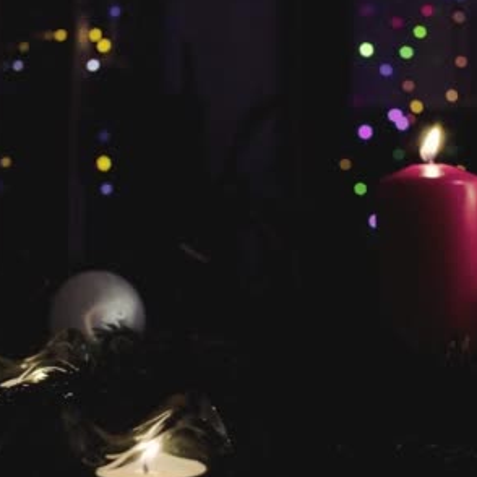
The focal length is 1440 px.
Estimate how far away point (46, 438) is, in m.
0.583
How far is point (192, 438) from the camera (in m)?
0.579
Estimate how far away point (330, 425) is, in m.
0.615
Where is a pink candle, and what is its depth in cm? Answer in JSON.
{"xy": [434, 252], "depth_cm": 69.1}
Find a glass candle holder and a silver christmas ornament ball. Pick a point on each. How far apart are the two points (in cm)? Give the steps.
Glass candle holder: pixel (151, 472), depth ≈ 55.2 cm
Silver christmas ornament ball: pixel (96, 304), depth ≈ 80.0 cm
Offset across the image ≈ 7.7 cm
Depth offset = 80.0 − 55.2 = 24.8 cm
Total distance = √(offset across the image² + depth offset²) = √(7.7² + 24.8²) = 26.0 cm
